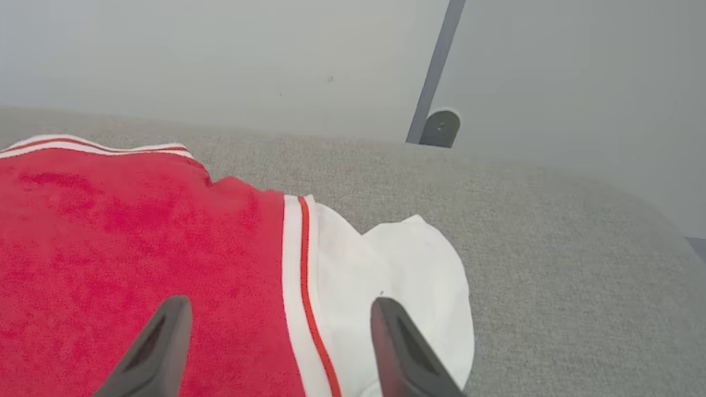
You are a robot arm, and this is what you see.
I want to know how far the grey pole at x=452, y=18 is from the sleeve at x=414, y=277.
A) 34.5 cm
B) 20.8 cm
A

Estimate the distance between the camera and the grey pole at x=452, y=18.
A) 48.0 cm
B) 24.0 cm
A

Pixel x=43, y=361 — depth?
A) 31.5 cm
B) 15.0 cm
B

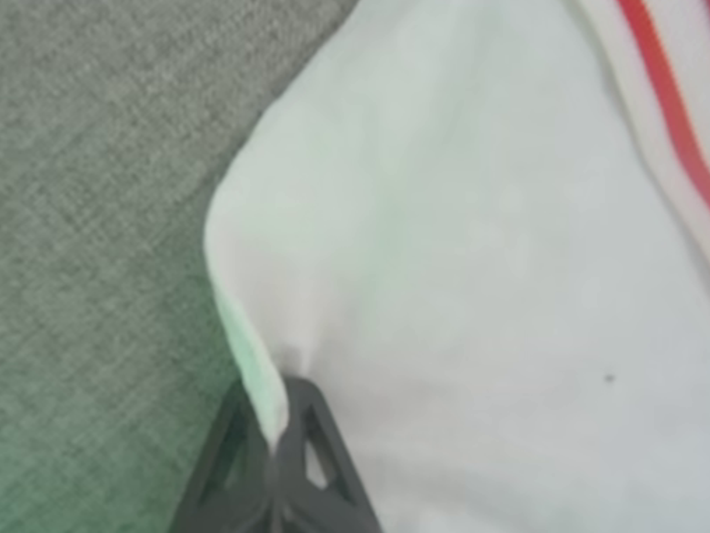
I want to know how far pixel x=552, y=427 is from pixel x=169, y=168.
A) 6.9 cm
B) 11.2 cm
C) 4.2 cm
A

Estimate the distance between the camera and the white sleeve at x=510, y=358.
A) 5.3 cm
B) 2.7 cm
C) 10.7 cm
C

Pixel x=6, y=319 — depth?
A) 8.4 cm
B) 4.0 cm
A

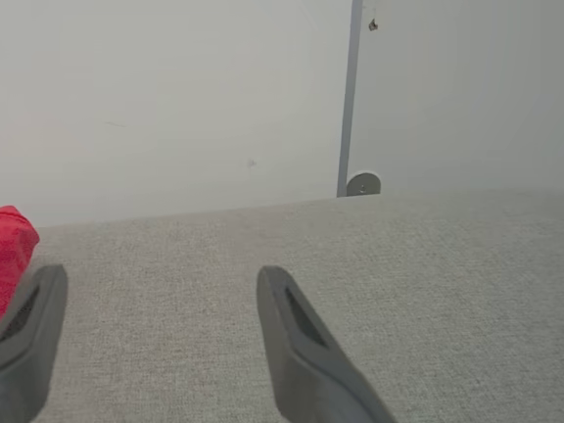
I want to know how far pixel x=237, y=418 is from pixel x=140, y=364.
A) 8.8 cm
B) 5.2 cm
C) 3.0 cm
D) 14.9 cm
B

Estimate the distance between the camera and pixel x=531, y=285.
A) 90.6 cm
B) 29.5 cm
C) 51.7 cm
B

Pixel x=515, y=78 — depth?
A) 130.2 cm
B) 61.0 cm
B

